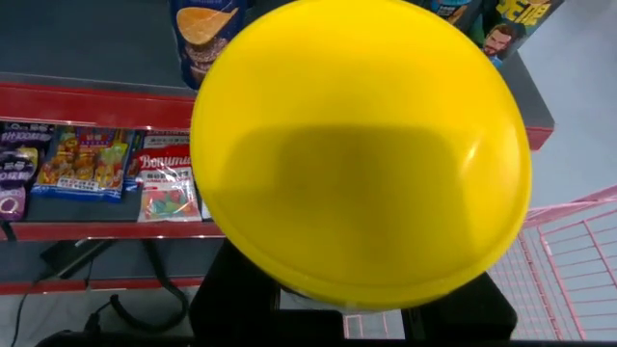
Operator: Tell me by how much the pink cart seen at (569, 280) is farther from the camera than the point at (131, 93).
Robot: 43.2 cm.
Operator: Tell me by how much the point at (61, 186) is farther from the camera than the point at (158, 53).
Robot: 29.1 cm.
Operator: Tell me by how much the point at (39, 135) is farther from the camera than the point at (120, 58).
Robot: 33.8 cm.
